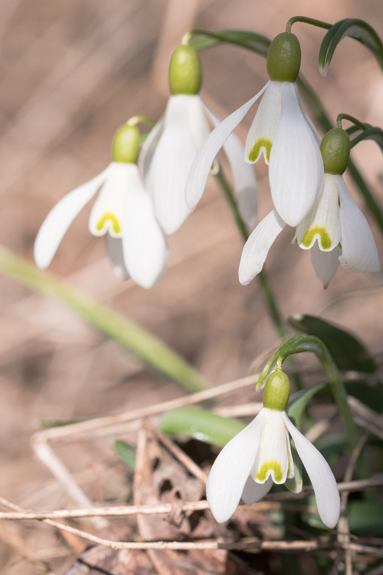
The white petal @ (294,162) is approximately 0.3 in in width.
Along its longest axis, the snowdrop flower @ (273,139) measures 1.1 in.
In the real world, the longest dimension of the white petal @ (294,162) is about 0.8 in.
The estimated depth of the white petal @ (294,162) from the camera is 4.6 in.
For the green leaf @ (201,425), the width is 0.2 in.
